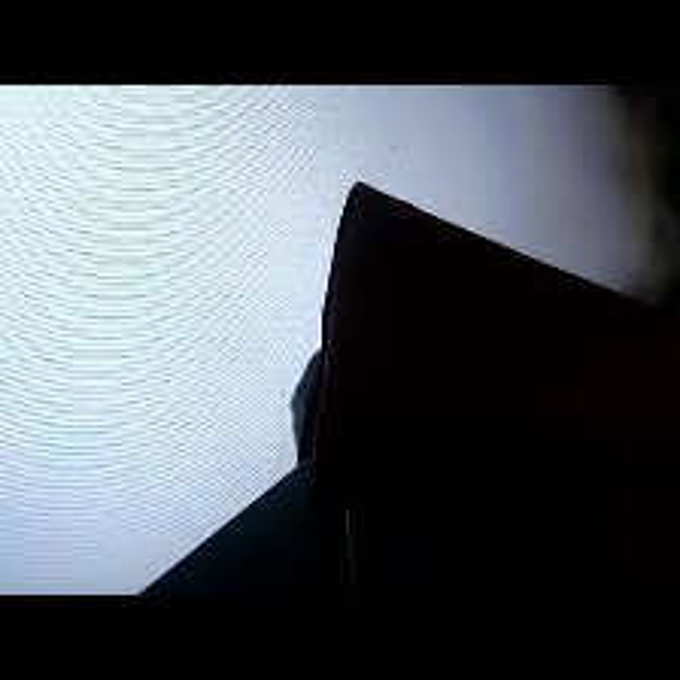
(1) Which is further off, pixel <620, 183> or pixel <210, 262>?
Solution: pixel <620, 183>
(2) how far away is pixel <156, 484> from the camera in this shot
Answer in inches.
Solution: 10.8 inches
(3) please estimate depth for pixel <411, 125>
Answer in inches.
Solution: 11.3 inches
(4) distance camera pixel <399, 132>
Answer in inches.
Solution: 11.3 inches
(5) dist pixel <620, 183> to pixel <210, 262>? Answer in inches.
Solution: 7.3 inches
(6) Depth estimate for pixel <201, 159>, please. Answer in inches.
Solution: 10.4 inches
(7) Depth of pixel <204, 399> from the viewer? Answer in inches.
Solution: 11.0 inches
